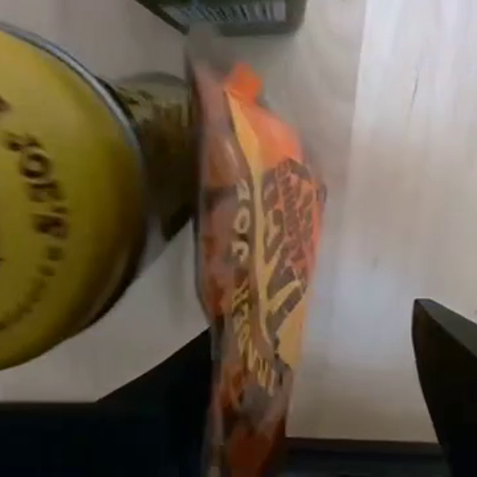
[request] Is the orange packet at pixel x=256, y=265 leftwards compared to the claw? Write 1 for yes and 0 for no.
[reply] 1
